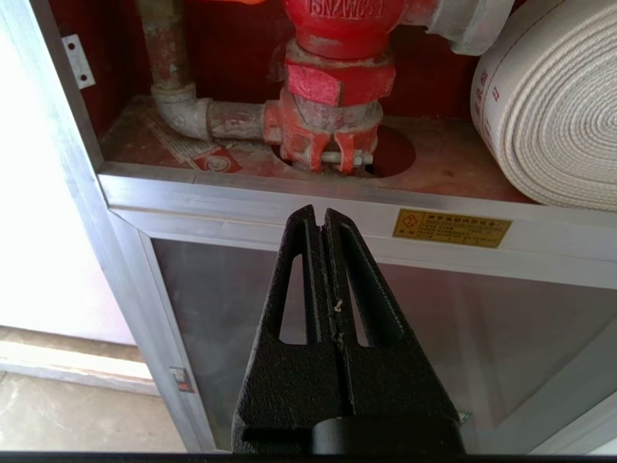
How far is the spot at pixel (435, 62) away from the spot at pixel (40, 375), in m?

1.283 metres

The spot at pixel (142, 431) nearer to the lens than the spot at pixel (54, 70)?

nope

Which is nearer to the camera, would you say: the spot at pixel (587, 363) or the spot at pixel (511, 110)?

the spot at pixel (511, 110)

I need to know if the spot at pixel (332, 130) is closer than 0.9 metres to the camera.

yep

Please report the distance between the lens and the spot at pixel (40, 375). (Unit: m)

1.140 metres

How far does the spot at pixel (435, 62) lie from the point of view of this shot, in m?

0.423 metres

